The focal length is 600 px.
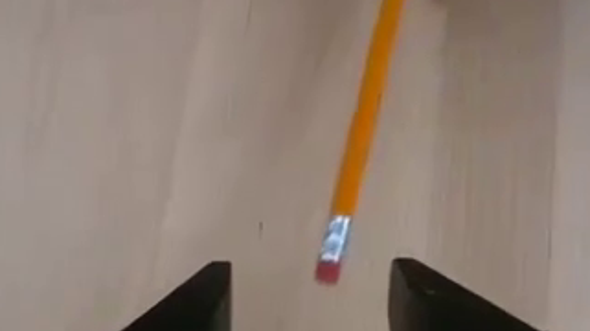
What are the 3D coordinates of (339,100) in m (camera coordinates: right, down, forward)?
(0.016, -0.024, 0.225)

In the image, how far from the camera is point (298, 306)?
20.4cm

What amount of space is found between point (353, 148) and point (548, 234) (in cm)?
8.0

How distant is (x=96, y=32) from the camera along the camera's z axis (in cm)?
21.3

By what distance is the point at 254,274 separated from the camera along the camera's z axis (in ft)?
0.667

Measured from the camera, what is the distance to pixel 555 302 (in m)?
0.222

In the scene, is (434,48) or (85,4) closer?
(85,4)

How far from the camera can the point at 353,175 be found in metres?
0.218

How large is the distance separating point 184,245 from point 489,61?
0.138 m

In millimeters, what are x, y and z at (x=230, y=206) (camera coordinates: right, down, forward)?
(-23, 15, 207)

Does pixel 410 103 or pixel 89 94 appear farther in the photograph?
pixel 410 103

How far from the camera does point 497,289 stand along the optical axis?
219 mm

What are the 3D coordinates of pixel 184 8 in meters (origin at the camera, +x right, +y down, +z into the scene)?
(-0.042, -0.059, 0.222)

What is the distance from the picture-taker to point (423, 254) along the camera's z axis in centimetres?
21.7

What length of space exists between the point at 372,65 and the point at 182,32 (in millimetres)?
72

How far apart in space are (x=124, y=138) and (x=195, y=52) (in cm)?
4.2

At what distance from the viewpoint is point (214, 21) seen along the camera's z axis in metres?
0.223

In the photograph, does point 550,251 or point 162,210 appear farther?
point 550,251

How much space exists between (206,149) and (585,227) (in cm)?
14.5

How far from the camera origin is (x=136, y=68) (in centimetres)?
21.3

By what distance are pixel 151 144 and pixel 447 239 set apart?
0.366 feet
